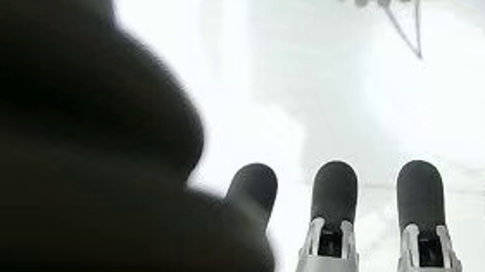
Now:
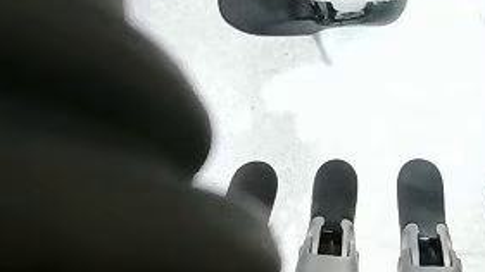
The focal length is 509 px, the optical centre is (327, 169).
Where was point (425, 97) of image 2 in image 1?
[364, 59]
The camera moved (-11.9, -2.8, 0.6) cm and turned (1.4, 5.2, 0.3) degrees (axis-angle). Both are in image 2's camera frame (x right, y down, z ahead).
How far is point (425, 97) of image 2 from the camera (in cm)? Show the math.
In image 1: (364, 59)
Lens distortion: small
Corrected for the turn = (364, 59) rotated by (-1.4, -5.2, -0.3) degrees = (317, 72)
Parallax in x = 317 − 425 = -108 px
Pixels from centre = 317 − 327 = -10 px
Depth = (focal length × move right − pixels from centre × move ahead) ÷ parallax = (509 × (-11.9) − (-10) × 0.6) ÷ (-108) = (-6057.1 − (-6)) ÷ (-108) = -6051.1 ÷ (-108) = 56.0 cm
